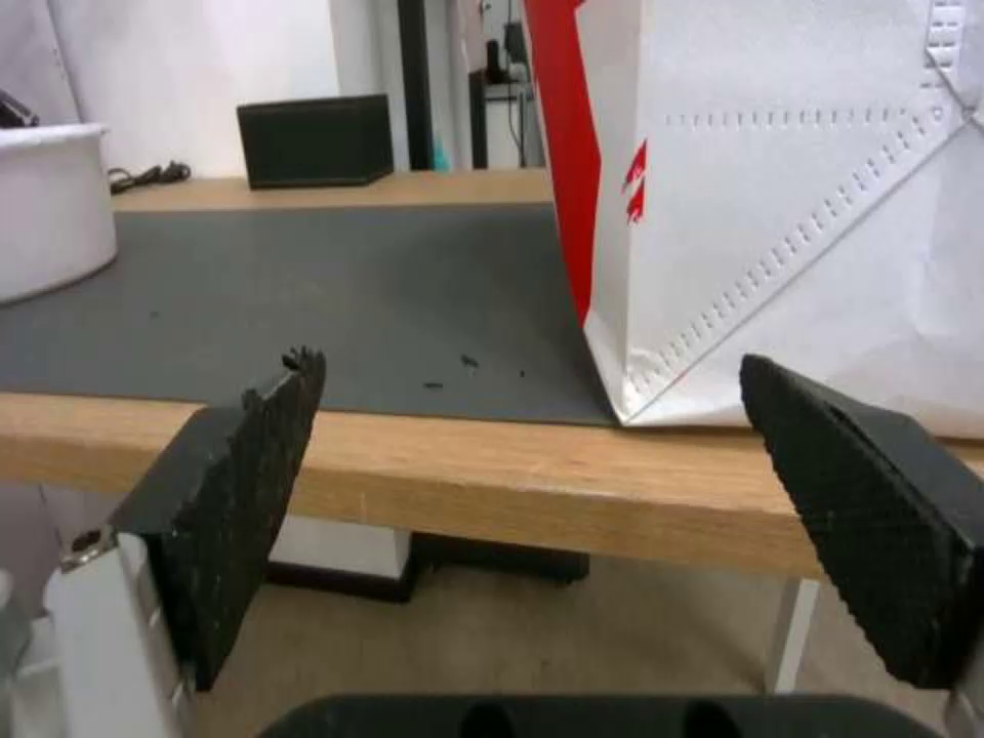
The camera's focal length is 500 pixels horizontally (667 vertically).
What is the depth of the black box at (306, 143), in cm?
77.7
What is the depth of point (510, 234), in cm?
51.8
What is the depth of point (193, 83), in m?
0.906
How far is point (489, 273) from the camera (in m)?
0.434
